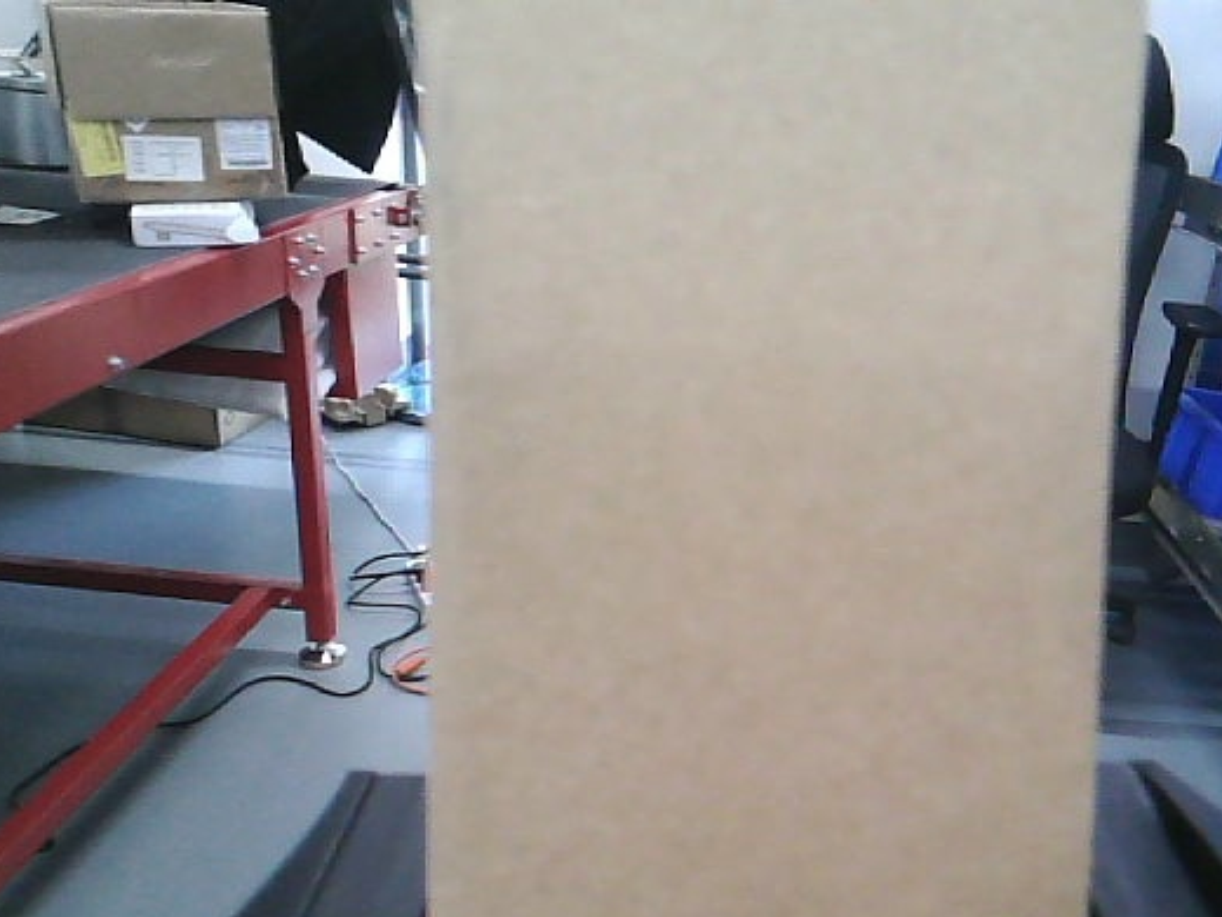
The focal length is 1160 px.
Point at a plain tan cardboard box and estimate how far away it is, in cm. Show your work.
Pixel: (776, 473)
Opposite edges: (438, 564), (1103, 564)
Apparent size = 1103 - 438 = 665 px
Actual size ≈ 4.4 cm
Depth = focal length × actual size / apparent size = 1160 × 4.4 / 665 = 7.7 cm
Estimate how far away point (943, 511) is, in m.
0.078
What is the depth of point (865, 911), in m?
0.080
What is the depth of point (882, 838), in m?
0.079
